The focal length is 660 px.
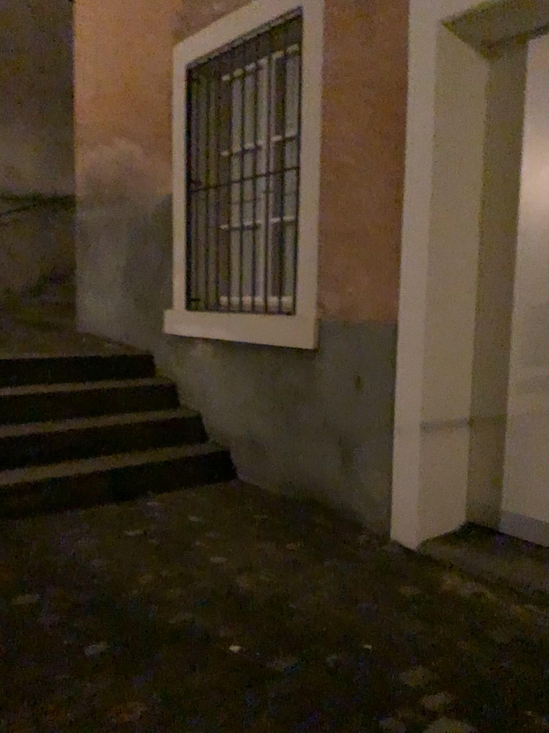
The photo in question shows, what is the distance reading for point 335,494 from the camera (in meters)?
3.07

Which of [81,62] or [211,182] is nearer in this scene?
[211,182]

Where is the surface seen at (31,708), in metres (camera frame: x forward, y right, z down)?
(1.60, -0.59, 0.83)

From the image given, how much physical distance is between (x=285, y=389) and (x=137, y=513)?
3.04 feet

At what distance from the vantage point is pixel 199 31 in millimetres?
3857

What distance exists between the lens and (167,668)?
1.77 m

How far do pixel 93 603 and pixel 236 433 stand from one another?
163cm

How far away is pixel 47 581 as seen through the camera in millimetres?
2286

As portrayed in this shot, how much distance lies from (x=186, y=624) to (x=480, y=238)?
1.84 metres

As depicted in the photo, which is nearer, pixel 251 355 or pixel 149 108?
pixel 251 355

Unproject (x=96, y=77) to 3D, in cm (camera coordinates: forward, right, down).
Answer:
(453, -122, -198)

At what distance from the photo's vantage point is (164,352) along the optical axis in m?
4.23

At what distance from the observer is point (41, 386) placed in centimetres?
375

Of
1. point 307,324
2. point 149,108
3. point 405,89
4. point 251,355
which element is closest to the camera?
point 405,89

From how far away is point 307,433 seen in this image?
3.20 meters

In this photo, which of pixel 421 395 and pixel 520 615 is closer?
pixel 520 615

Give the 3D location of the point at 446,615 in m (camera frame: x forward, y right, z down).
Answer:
(2.13, 0.55, 0.80)

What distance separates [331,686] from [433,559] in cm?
99

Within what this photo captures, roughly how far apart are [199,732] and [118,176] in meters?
3.83

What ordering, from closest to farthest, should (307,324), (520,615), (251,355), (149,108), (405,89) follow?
(520,615) → (405,89) → (307,324) → (251,355) → (149,108)

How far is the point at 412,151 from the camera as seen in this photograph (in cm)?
258

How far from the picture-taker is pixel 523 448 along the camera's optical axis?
2.67 metres

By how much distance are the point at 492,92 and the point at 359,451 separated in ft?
5.13
